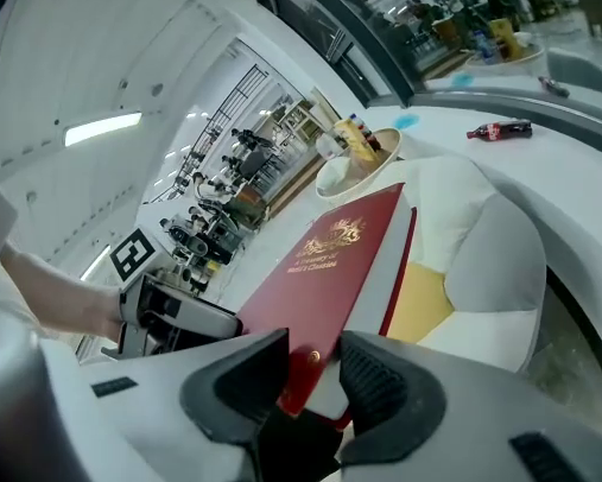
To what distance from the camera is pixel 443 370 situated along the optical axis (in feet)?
0.152

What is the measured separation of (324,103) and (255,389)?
9.696 feet

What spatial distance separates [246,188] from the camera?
3317 millimetres

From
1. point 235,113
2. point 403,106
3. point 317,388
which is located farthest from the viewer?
point 235,113

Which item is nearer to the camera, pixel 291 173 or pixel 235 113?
pixel 291 173

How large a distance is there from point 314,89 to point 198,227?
3.772m

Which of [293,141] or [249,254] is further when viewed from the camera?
[293,141]

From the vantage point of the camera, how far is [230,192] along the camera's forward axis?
3015 millimetres

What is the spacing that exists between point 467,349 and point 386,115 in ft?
5.218

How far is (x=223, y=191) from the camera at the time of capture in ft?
9.489

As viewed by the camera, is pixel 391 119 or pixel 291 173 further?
pixel 291 173

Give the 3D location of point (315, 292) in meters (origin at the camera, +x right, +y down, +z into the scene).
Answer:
(0.011, 0.040, 0.134)

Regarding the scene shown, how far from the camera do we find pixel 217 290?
318.9 cm

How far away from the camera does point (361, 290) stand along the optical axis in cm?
11.7

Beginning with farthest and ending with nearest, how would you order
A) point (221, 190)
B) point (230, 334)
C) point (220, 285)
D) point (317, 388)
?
point (220, 285), point (221, 190), point (230, 334), point (317, 388)

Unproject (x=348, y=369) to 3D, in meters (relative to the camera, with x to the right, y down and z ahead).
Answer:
(0.027, 0.076, 0.090)

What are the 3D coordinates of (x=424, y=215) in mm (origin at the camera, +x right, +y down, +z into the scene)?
(401, -85, 506)

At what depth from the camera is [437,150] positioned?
573 mm

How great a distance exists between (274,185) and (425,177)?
3.369m

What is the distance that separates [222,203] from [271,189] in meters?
1.059

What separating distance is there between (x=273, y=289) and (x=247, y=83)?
660.5 centimetres

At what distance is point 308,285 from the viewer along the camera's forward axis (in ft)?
0.468

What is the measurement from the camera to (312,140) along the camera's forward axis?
3208 mm
